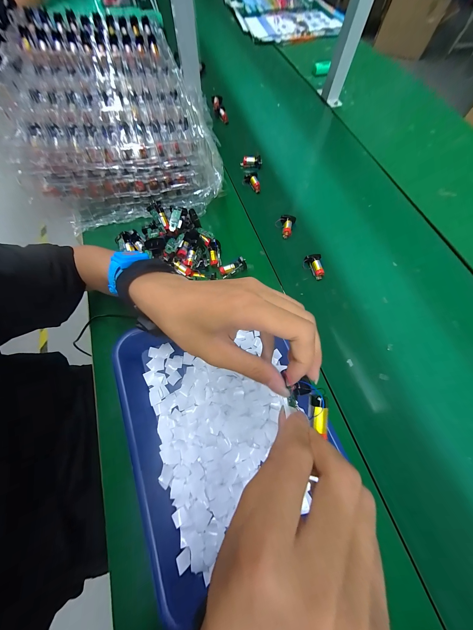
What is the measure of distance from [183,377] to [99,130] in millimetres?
457

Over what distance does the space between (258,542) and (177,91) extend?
0.643 metres

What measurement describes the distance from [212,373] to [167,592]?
231mm

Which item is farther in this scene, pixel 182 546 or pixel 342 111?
pixel 342 111

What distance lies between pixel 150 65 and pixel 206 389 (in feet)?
2.277

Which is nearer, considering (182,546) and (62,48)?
(182,546)

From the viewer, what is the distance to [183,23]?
52.6 cm

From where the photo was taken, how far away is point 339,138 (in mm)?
733

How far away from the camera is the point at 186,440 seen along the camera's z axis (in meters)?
0.287

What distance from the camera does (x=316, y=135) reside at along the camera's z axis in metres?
0.777

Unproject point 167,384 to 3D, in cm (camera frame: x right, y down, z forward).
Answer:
(-10.5, 10.5, 32.1)

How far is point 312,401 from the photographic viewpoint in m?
0.182

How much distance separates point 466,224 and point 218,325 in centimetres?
87.3

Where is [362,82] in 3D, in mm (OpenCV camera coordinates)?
(430, -790, 722)

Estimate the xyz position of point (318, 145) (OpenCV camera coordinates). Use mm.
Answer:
(305, -630, 788)

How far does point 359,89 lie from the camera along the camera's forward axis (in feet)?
2.364

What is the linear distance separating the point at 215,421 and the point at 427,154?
92.9cm

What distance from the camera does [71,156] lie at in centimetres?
33.5

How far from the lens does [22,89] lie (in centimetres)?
38.3

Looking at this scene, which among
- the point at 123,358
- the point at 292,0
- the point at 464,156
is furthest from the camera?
the point at 292,0

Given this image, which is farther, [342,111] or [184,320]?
[342,111]

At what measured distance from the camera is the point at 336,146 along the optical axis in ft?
2.461

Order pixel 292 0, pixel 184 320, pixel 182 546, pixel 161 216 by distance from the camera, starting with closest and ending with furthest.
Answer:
pixel 184 320, pixel 182 546, pixel 161 216, pixel 292 0
